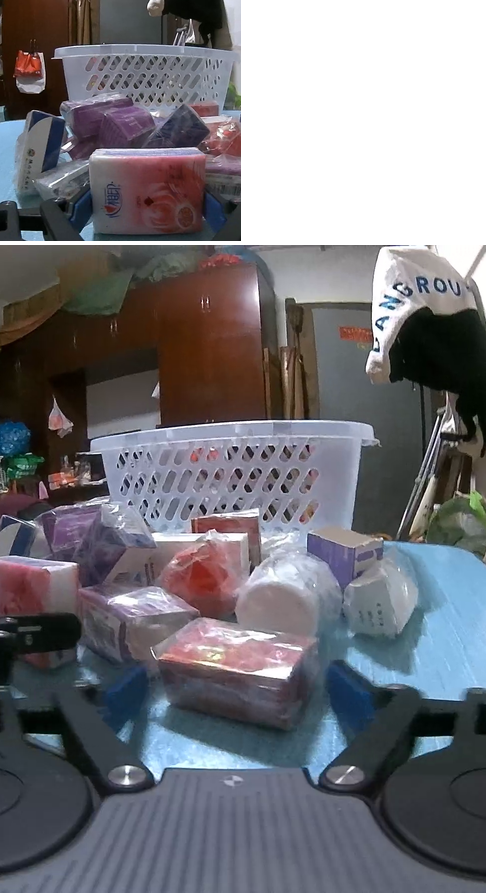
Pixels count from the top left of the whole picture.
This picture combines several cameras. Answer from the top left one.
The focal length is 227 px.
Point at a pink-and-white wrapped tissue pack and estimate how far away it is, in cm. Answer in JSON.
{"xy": [148, 191], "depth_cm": 12.1}
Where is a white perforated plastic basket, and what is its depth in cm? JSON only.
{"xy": [147, 74], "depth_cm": 30.1}
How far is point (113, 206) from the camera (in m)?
0.121
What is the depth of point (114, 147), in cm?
18.2
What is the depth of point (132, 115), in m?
0.190
